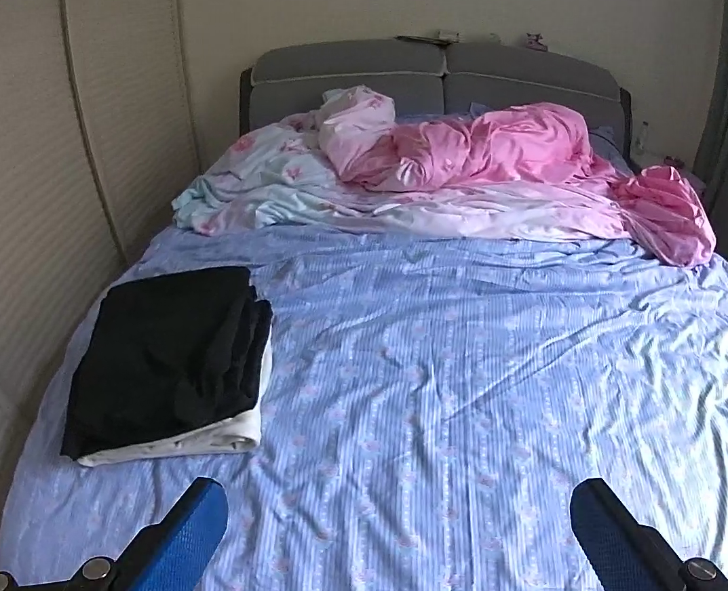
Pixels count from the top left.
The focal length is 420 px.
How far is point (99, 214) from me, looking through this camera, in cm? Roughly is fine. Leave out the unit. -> 144
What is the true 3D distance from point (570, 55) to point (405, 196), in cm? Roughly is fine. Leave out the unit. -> 161
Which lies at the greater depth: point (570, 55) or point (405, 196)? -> point (570, 55)
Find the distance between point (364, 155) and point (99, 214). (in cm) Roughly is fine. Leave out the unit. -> 113
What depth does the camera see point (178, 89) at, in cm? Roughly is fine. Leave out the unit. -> 193
